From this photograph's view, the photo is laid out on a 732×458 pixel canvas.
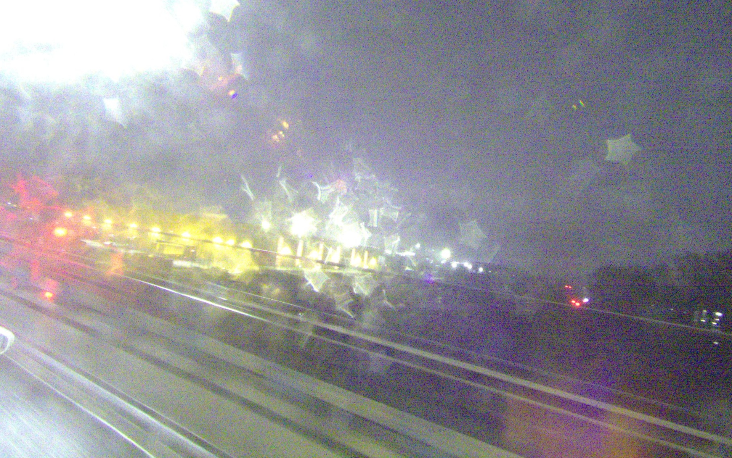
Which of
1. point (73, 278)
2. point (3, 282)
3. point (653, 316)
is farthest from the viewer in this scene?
point (3, 282)

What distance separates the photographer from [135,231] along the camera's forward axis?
8.96m

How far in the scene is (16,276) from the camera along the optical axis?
567 centimetres

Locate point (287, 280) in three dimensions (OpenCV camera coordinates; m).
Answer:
(-1.46, 0.72, 6.86)

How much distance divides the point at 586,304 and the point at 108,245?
10370 millimetres

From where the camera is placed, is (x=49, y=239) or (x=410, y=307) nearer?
(x=410, y=307)

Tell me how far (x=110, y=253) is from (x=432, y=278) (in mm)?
8267

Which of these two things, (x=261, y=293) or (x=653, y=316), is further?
(x=261, y=293)

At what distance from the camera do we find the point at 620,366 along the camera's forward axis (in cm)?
5200

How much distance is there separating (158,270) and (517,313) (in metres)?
7.62

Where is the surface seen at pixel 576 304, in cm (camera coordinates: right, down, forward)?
(253, 76, 455)

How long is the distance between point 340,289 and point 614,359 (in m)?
65.3

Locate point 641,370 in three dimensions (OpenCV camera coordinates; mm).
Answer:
(37038, 17030, 50825)

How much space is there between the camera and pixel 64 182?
29.0ft

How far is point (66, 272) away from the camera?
15.3ft

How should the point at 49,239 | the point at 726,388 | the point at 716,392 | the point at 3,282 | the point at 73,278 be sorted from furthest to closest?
1. the point at 726,388
2. the point at 716,392
3. the point at 49,239
4. the point at 3,282
5. the point at 73,278

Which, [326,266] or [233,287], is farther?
[233,287]

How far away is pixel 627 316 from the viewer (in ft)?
13.9

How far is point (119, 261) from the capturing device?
915cm

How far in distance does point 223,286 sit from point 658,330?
694cm

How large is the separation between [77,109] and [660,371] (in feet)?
220

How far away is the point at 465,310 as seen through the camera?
5.35 meters

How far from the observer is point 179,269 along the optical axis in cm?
821
